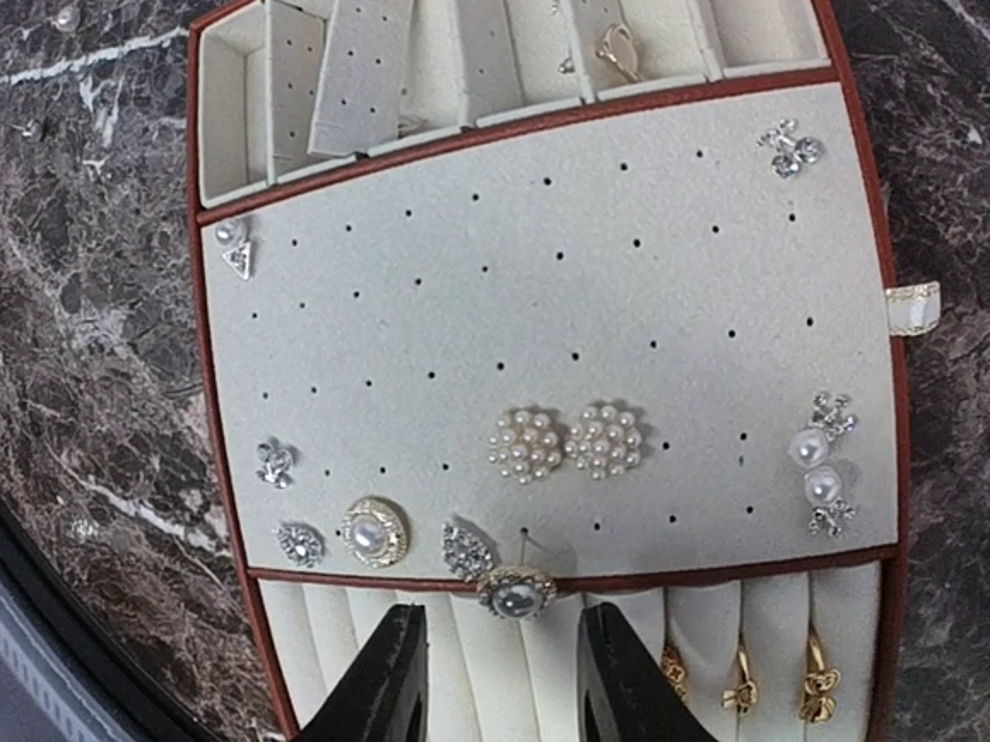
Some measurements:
Does the small gold-rimmed earring near (818, 706) fall inside the right half of the frame?
a) no
b) yes
b
With y pointing up, when moving the mouse from the small gold-rimmed earring near (818, 706) to the rimmed pearl stud near (373, 527), is the vertical offset positive or negative?
a) negative
b) positive
b
Sliding a ruler held flat across the picture from its bottom edge upward, which of the rimmed pearl stud near (373, 527) or the small gold-rimmed earring near (818, 706) does the ruler reach first?
a) the rimmed pearl stud
b) the small gold-rimmed earring
b
If this picture were rotated 180 degrees, would the rimmed pearl stud near (373, 527) end up to the left or right of the small gold-rimmed earring near (818, 706)?
a) right
b) left
a
